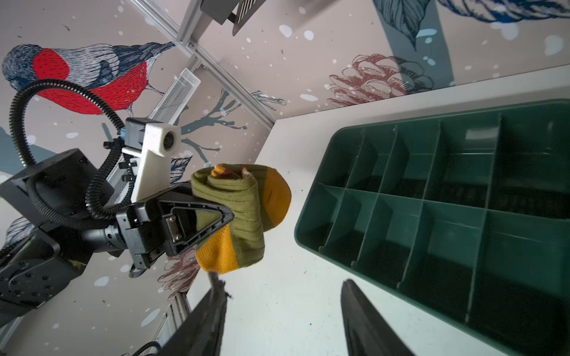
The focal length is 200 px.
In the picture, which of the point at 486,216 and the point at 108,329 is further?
the point at 108,329

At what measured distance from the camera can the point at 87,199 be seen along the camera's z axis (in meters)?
0.215

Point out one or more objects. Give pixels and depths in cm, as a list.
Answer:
- tray (413, 122): 31.3 cm

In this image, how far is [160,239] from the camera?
0.219 metres

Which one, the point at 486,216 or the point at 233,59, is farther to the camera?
the point at 233,59

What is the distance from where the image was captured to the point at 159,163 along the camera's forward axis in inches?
8.99

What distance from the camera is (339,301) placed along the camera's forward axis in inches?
13.45

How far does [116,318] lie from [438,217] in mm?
927

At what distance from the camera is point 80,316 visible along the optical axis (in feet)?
1.951

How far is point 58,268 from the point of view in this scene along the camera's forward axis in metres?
0.220

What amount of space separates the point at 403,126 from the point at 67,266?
1.592 feet

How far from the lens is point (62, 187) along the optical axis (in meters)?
0.206

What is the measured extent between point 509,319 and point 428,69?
0.389 metres

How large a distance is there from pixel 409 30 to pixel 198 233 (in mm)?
463

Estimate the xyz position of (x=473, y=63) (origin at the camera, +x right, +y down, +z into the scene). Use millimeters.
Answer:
(332, -183, 350)

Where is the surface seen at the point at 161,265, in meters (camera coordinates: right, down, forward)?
(-0.436, 0.301, 0.708)

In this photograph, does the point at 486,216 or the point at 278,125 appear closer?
the point at 486,216

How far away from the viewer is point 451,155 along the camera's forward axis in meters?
0.322
